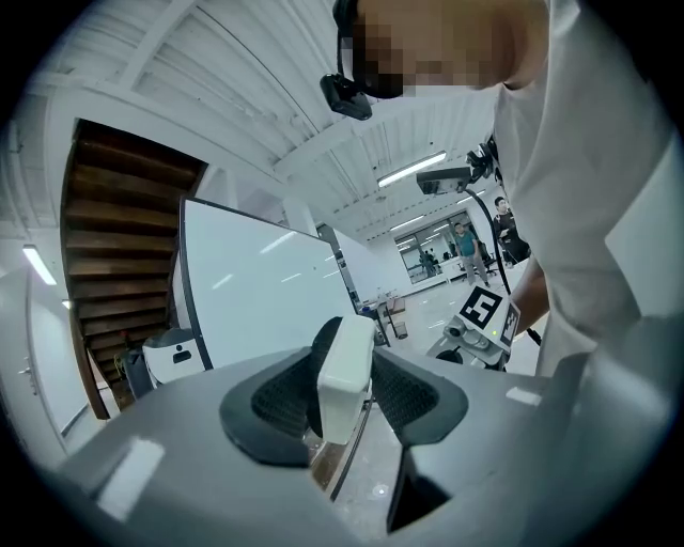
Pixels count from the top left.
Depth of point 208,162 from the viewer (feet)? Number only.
3.3
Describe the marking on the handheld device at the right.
A black and white square fiducial marker.
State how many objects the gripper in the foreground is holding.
One object.
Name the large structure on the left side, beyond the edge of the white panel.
It is a brown staircase seen from below.
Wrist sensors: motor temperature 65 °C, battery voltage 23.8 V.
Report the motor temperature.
65 °C.
